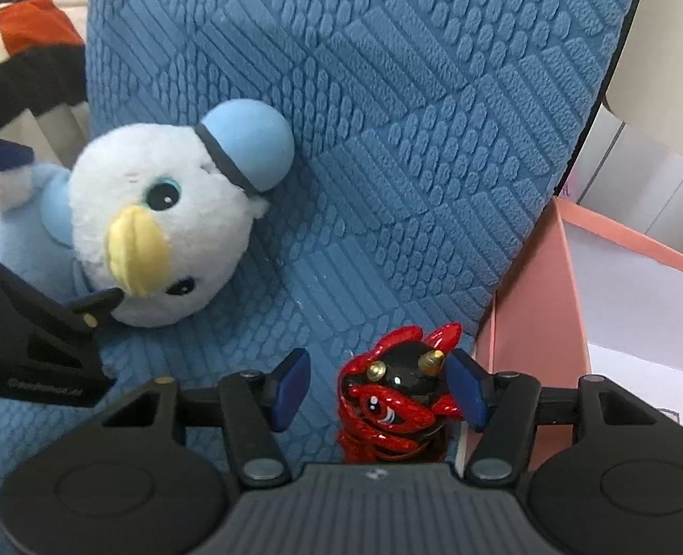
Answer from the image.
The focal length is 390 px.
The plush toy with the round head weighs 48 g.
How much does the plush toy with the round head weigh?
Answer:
48 g
what depth is pixel <560, 49> at
Answer:
Around 5.6 inches.
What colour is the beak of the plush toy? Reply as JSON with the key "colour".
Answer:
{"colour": "yellow"}
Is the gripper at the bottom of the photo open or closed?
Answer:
Open
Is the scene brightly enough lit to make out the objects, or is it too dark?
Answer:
Brightly enough lit
How do the pink box near <544, 306> and pixel <237, 204> compare, which is closer to the camera?
Answer:
The pink box near <544, 306>.
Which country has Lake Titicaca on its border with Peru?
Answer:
Bolivia shares Lake Titicaca with Peru.
how far the pink box near <544, 306> from pixel <550, 73>
Answer:
Around 4.6 inches.
